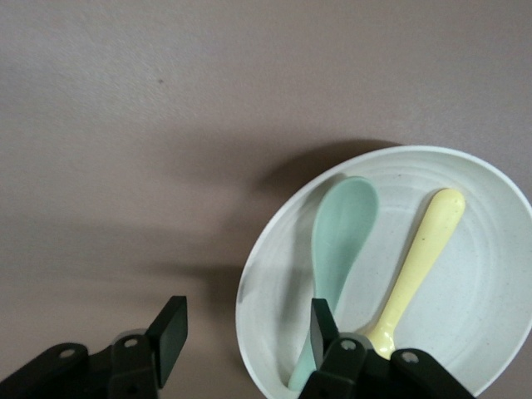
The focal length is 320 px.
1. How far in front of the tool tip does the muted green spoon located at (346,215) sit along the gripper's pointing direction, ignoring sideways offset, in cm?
The muted green spoon located at (346,215): 3.5 centimeters.
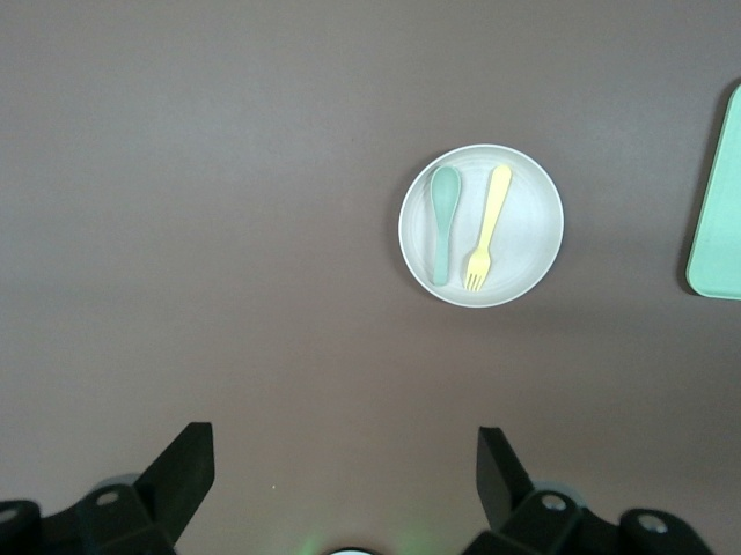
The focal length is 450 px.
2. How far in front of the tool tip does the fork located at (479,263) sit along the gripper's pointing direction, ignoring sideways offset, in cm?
The fork located at (479,263): 41.2 centimeters.
